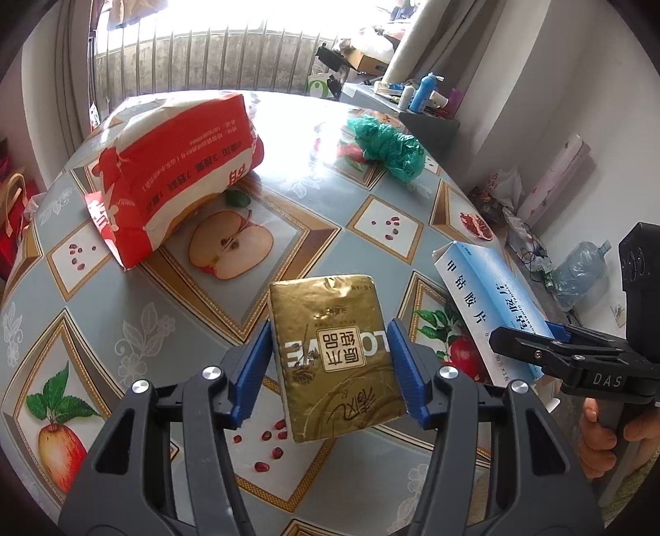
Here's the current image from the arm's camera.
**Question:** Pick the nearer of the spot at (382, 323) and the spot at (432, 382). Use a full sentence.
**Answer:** In the depth comparison of the spot at (382, 323) and the spot at (432, 382), the closer one is the spot at (432, 382).

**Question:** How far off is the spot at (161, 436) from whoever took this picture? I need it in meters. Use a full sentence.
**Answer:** The estimated depth of the spot at (161, 436) from the camera is 0.05 m.

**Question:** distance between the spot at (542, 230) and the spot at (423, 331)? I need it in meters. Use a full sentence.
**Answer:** The segment joining the spot at (542, 230) and the spot at (423, 331) has a length of 1.76 m.

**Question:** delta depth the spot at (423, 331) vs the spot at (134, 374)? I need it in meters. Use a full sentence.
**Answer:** Measured from the camera, the spot at (423, 331) sits behind the spot at (134, 374) by 0.07 m.

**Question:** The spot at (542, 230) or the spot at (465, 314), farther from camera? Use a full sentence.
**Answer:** Comparing the spot at (465, 314) and the spot at (542, 230), the more distant object is the spot at (542, 230).

